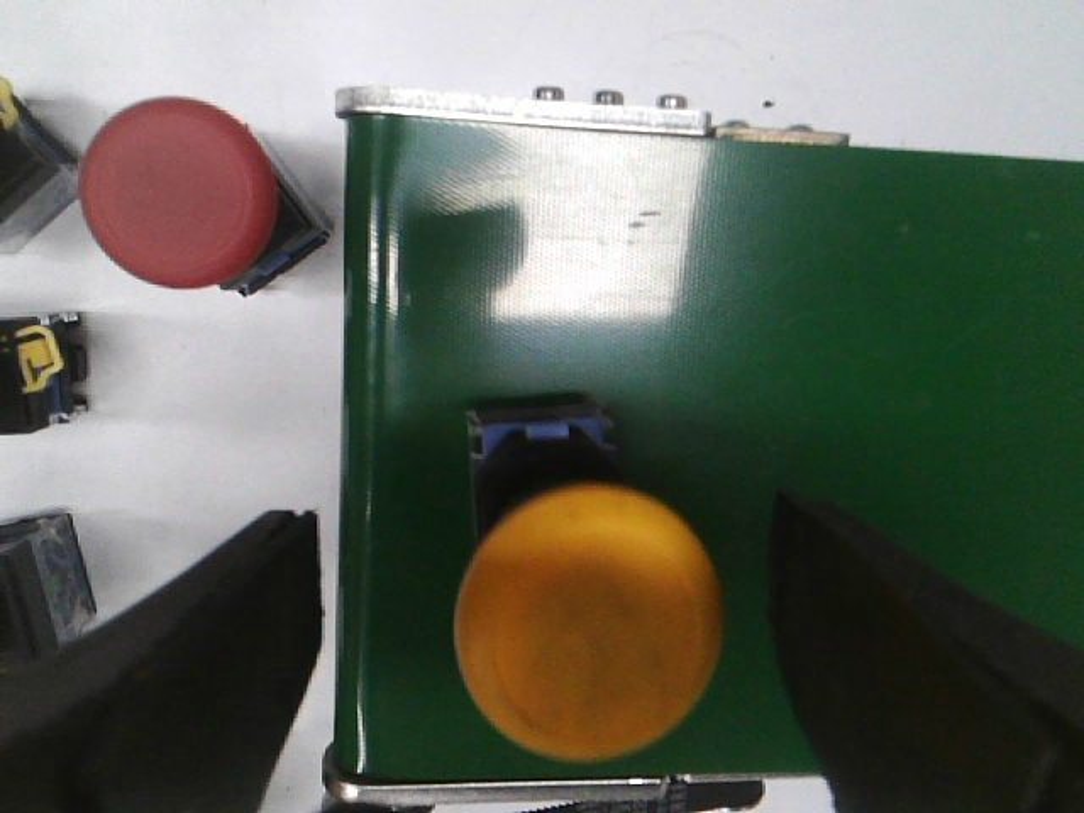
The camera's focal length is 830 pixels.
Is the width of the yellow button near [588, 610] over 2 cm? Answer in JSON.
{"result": true}

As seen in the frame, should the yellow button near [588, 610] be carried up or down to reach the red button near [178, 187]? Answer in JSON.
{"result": "up"}

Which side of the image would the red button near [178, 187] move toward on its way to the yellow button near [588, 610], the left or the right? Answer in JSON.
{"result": "right"}

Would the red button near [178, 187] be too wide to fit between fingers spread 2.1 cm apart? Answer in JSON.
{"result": true}

